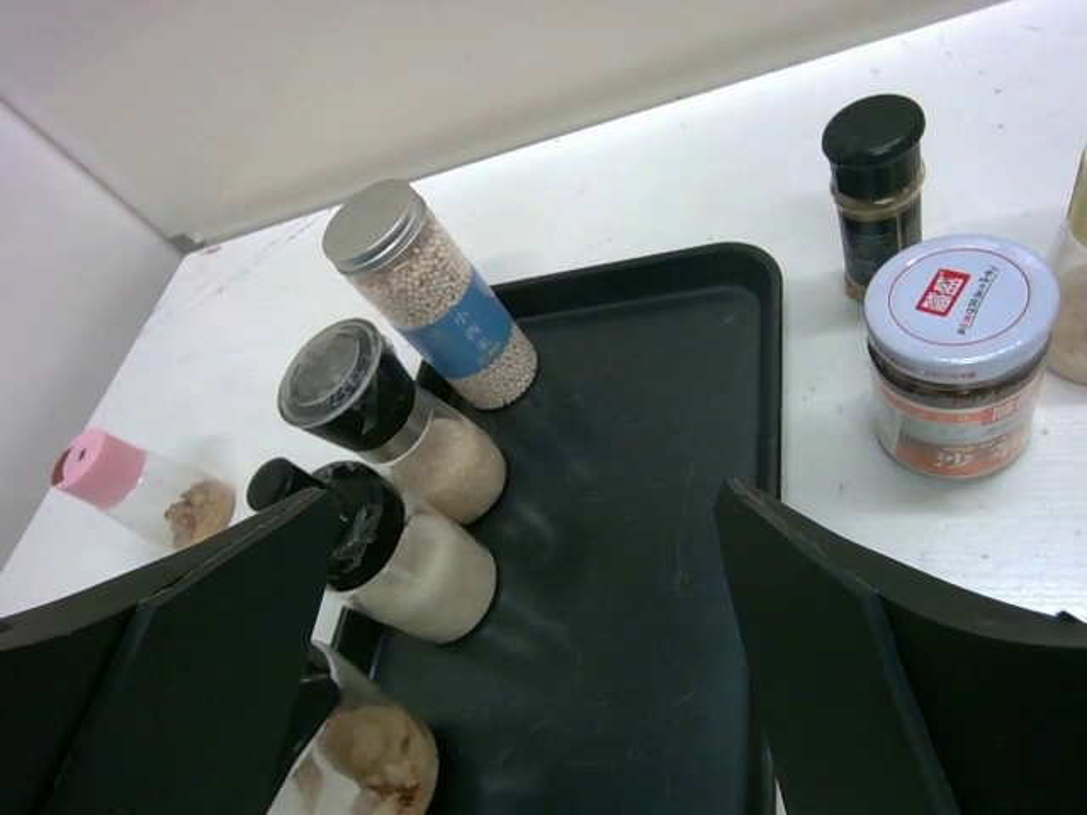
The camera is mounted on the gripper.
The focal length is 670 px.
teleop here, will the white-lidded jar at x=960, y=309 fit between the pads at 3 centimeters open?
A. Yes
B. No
B. No
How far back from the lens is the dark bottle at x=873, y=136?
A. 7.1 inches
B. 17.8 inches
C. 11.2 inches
C. 11.2 inches
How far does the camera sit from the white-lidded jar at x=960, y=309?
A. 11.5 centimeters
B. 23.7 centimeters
B. 23.7 centimeters
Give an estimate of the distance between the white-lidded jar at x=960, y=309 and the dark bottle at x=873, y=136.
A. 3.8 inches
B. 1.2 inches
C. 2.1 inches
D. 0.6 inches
A. 3.8 inches
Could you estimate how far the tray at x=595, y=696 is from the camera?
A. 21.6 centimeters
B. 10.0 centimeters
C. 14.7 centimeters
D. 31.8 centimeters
D. 31.8 centimeters
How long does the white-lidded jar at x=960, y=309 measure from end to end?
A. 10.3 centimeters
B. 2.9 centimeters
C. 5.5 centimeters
A. 10.3 centimeters
